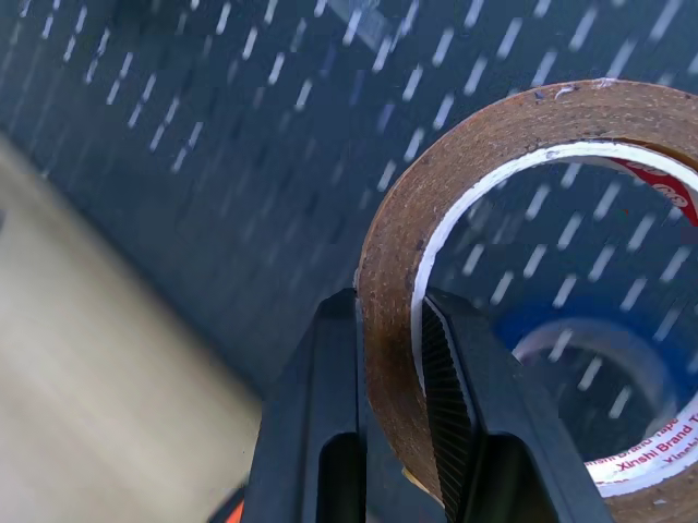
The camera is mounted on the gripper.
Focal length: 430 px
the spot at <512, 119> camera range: 4 in.
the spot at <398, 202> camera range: 4 in.
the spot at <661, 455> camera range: 4 in.
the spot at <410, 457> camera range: 4 in.
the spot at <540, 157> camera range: 4 in.
